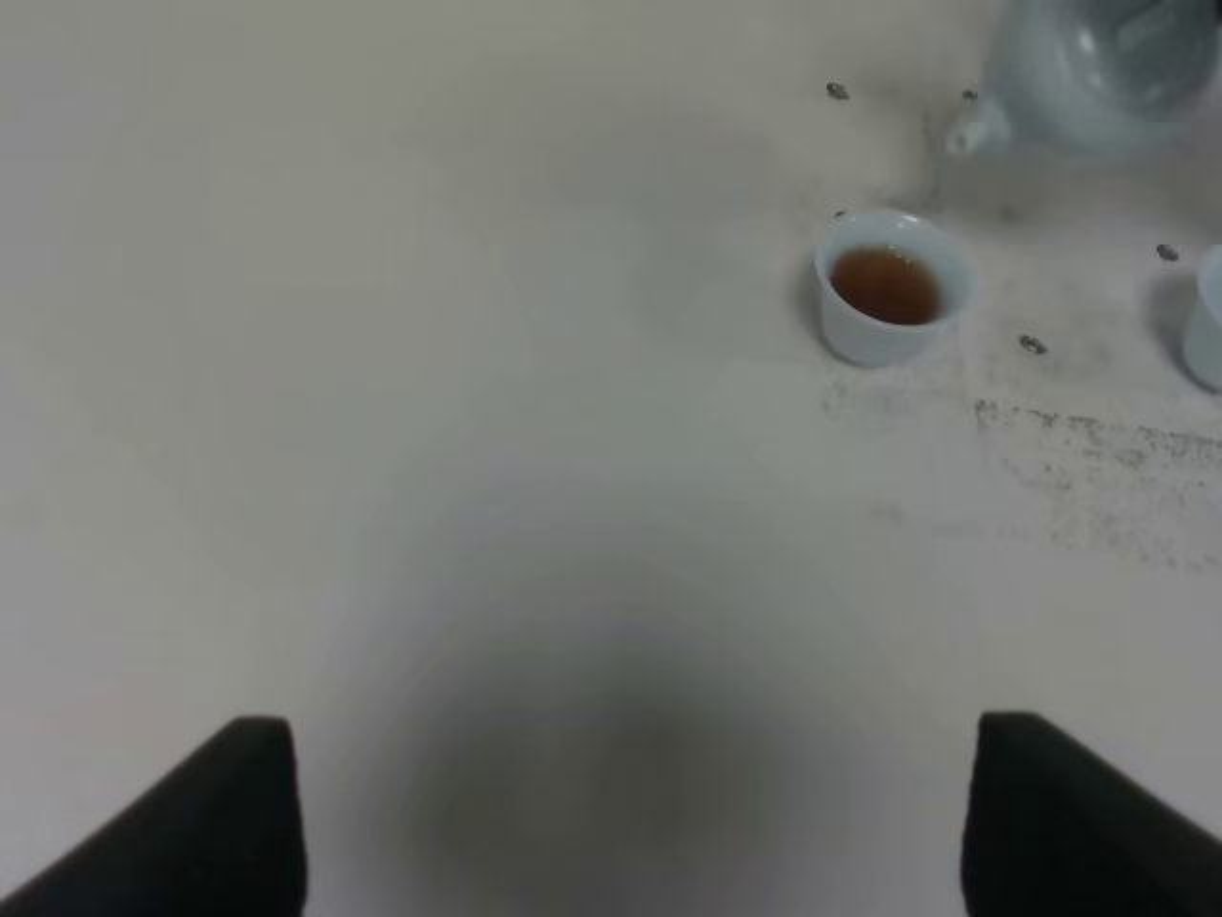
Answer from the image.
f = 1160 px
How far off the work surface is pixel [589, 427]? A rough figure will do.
It's 0 cm up.
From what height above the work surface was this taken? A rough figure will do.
It's 33 cm up.
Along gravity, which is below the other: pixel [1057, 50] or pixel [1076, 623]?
Pixel [1076, 623] is lower.
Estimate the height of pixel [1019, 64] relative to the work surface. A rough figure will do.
Its height is 10 cm.
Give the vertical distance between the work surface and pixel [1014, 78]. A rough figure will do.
Its height is 9 cm.
